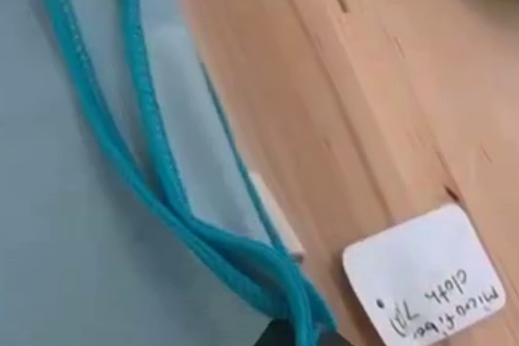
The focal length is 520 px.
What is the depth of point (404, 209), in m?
0.156
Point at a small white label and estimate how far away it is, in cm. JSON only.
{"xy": [426, 282], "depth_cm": 15.2}
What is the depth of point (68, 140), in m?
0.138
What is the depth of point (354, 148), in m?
0.158
